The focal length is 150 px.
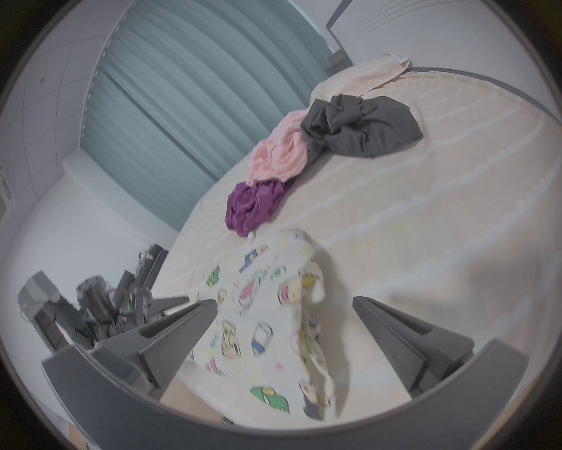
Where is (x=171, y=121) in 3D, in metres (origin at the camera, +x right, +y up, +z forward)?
(-1.178, 1.124, 1.218)

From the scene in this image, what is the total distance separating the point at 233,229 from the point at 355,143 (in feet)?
1.106

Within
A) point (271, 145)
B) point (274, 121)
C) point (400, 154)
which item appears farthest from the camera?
point (274, 121)

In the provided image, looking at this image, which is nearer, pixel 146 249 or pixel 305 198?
pixel 305 198

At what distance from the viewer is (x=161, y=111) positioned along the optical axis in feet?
3.672

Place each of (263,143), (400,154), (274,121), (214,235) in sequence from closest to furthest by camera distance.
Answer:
1. (400,154)
2. (263,143)
3. (214,235)
4. (274,121)

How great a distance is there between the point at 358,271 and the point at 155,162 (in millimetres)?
2379

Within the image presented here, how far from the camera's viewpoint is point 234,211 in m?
0.379

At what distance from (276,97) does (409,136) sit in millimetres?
1391

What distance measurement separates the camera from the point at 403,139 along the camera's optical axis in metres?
0.181

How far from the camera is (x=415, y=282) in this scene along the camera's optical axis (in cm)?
10.4

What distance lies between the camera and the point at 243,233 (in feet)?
1.157

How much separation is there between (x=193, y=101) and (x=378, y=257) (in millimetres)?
1841

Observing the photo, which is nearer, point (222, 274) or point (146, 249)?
point (222, 274)

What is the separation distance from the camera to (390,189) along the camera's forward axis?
175mm

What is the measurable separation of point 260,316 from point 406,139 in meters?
0.327

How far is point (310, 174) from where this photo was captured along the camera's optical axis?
1.105 ft

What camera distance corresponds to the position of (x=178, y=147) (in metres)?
1.440

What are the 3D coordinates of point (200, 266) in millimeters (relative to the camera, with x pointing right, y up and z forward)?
(-256, -131, 446)

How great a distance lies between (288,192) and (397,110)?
0.277m

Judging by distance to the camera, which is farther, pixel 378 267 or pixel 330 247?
pixel 330 247

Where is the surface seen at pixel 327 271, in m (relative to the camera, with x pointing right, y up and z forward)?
(0.056, -0.055, 0.176)

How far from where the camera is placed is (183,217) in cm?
223.7
